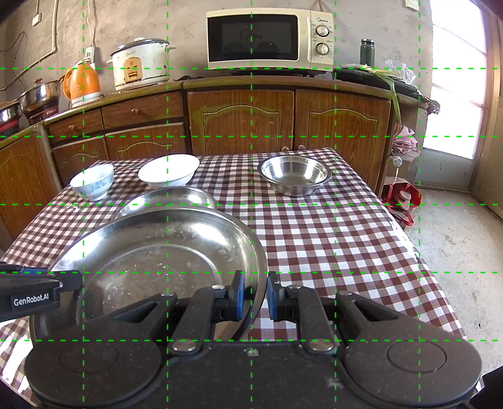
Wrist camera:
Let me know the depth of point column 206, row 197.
roughly 46.1 cm

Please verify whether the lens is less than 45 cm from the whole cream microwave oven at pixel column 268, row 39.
no

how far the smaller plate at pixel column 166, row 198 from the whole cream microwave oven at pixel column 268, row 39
roughly 68.2 cm

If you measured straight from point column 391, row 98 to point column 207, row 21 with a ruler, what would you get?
roughly 73.4 cm

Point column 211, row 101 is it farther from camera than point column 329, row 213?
yes

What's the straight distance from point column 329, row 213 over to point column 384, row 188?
roughly 82.4 cm

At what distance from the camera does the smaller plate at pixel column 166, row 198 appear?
roughly 48.8 cm

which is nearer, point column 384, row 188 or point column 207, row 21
point column 207, row 21

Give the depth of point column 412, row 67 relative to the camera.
roughly 94.6 cm

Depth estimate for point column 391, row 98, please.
roughly 65.7 cm

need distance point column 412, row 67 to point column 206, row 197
roughly 146.9 cm

